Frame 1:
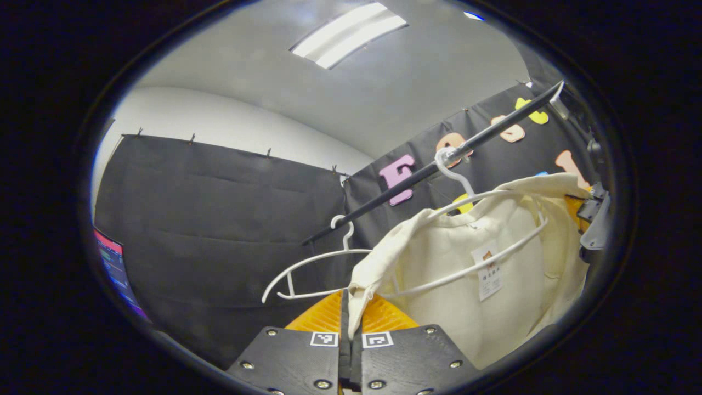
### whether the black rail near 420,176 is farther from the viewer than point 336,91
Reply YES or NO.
NO

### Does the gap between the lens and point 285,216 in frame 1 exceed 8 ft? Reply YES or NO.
NO

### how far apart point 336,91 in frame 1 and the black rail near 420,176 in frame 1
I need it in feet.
I get 6.2 ft.

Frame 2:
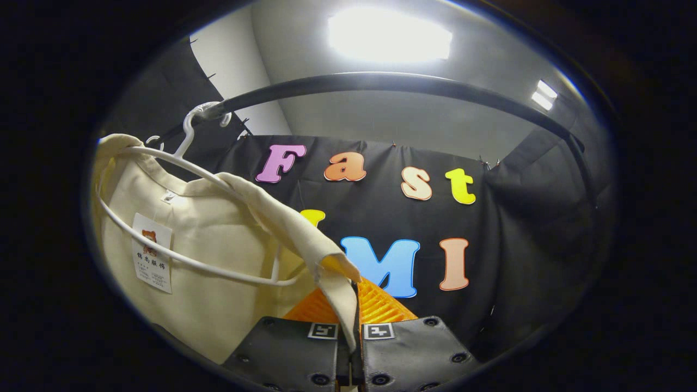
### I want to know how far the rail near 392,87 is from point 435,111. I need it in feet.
It comes to 6.9 ft.

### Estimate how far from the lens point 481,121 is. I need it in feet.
Depth: 4.8 ft.

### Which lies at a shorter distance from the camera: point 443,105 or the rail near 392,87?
The rail near 392,87, by the look of it.

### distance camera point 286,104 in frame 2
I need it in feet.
Around 6.4 ft.

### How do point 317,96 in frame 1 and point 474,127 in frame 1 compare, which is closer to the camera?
Looks like point 474,127 in frame 1.

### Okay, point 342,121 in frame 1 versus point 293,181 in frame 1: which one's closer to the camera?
Point 293,181 in frame 1 is closer to the camera.

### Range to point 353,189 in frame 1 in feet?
Approximately 4.7 ft.

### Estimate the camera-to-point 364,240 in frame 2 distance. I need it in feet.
2.3 ft from the camera.

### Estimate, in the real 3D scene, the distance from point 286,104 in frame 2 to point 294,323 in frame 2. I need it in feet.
Estimated: 8.5 ft.

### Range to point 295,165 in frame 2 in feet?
Depth: 3.1 ft.

